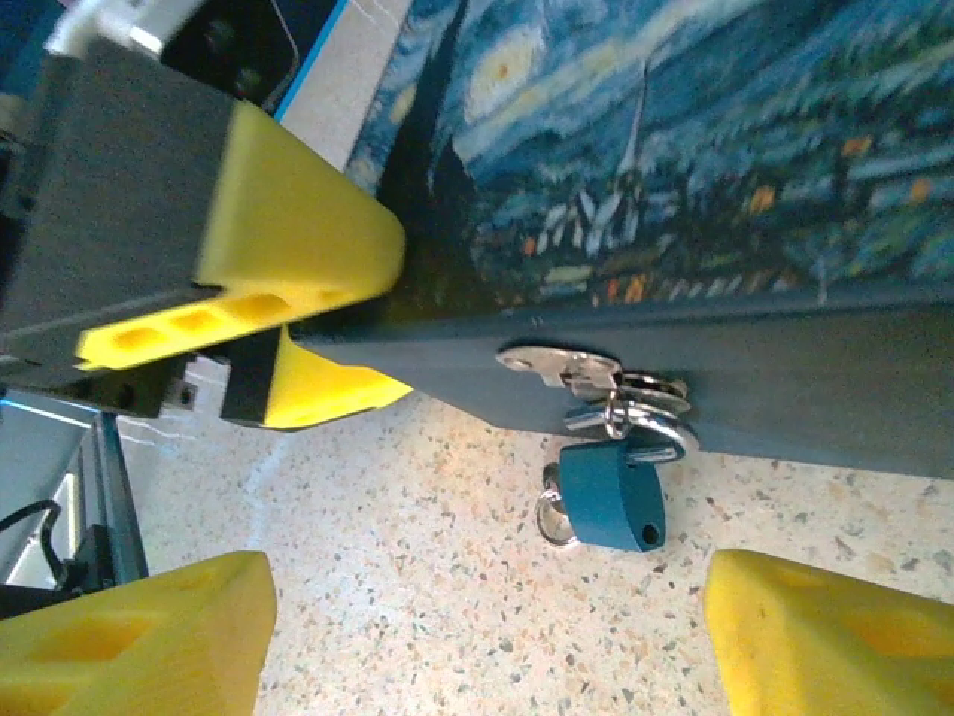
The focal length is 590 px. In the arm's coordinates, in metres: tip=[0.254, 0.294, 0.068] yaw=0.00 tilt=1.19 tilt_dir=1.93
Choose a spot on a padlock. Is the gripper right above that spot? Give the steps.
Padlock: pixel (611, 497)
Going straight down, the gripper lands at: (661, 628)
Gap right in the picture ≈ 0.005 m (as if seen from straight overhead; perspective puts the point's pixel left of the landing spot)
Gap up in the picture ≈ 0.023 m
Picture right, in the arm's axes = (cos(yaw), sin(yaw)) = (cos(0.00), sin(0.00)) = (1.000, 0.000)
Picture up, in the arm's axes = (-sin(yaw), cos(yaw)) = (0.000, 1.000)
Move = gap right × picture right + gap up × picture up = 0.005 × (1.000, 0.000) + 0.023 × (0.000, 1.000) = (0.005, 0.023) m
Goal = tip + move = (0.254, 0.294) + (0.005, 0.023) = (0.259, 0.317) m
Length of the move = √(0.005² + 0.023²) = 0.024 m
Lined up (within 0.02 m)? 0.024 ≥ 0.02, so no
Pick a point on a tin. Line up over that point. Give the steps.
Tin: pixel (671, 149)
Going straight down, the gripper lands at: (661, 628)
Gap right in the picture ≈ 0.051 m
Gap up in the picture ≈ 0.044 m
Picture right, in the arm's axes = (cos(yaw), sin(yaw)) = (cos(0.00), sin(0.00)) = (1.000, 0.000)
Picture up, in the arm's axes = (-sin(yaw), cos(yaw)) = (0.000, 1.000)
Move = gap right × picture right + gap up × picture up = 0.051 × (1.000, 0.000) + 0.044 × (0.000, 1.000) = (0.051, 0.044) m
Goal = tip + move = (0.254, 0.294) + (0.051, 0.044) = (0.305, 0.338) m
Length of the move = √(0.051² + 0.044²) = 0.067 m
Already lined up (within 0.02 m)? 0.067 ≥ 0.02, so no
